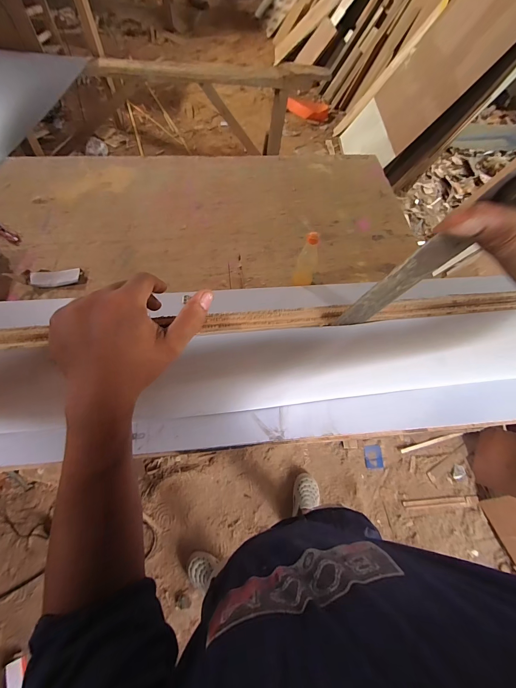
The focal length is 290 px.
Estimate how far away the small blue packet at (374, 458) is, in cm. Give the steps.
Edge pixels: (374, 444), (374, 470)
Physical size ≈ 12.7 cm
Size in pixels = 470 - 444 = 26 px
Distance from the camera = focal length × physical size / size in pixels = 290 × 12.7 / 26 = 141.7 cm
